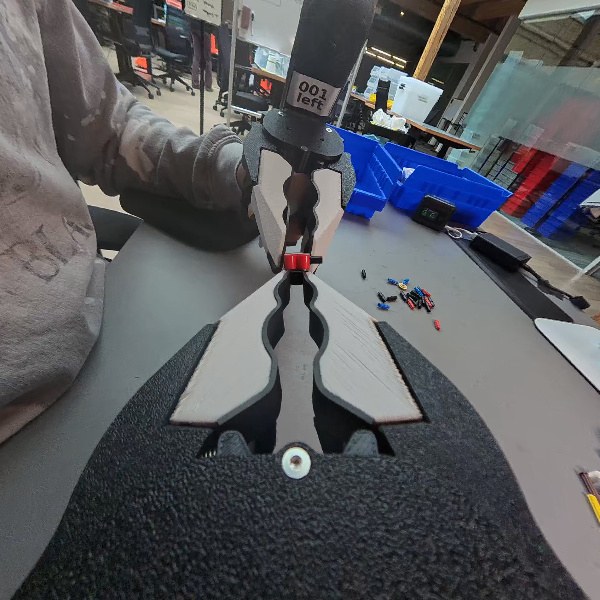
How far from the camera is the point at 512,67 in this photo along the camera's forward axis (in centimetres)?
432.8

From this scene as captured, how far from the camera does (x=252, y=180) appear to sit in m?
0.18

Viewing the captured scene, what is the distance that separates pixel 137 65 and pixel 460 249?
6.06m

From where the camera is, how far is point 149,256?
0.27m

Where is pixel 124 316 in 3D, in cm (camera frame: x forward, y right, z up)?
(21.4, -14.9, -1.4)

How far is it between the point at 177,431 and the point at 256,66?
3.17 m

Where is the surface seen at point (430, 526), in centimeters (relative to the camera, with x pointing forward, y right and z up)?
(4.4, 2.2, -3.9)

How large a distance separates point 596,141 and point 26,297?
17.291ft

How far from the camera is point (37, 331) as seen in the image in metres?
0.15

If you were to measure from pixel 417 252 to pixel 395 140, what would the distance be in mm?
2398

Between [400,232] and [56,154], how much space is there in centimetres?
51.1

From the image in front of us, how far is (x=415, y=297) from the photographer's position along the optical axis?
350mm

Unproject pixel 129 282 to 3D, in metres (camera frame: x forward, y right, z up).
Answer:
(0.241, -0.162, 0.017)

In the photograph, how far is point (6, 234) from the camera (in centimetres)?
14.5

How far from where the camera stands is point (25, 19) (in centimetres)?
17.2

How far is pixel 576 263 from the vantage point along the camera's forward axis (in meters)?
3.21

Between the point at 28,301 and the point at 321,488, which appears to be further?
the point at 28,301

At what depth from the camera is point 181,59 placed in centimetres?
397.2

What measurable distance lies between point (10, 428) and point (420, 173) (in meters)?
0.71

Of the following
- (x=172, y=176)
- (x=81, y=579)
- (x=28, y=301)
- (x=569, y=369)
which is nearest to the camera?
(x=81, y=579)

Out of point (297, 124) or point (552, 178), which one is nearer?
point (297, 124)

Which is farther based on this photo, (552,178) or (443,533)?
(552,178)

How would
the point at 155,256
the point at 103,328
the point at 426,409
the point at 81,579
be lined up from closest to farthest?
the point at 81,579
the point at 426,409
the point at 103,328
the point at 155,256
